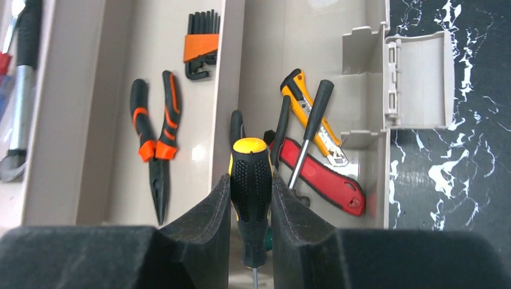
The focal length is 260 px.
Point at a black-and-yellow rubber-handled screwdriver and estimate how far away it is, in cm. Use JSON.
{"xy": [250, 171], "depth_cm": 13.7}
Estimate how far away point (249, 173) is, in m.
0.137
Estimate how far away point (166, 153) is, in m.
0.266
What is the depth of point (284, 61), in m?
0.380
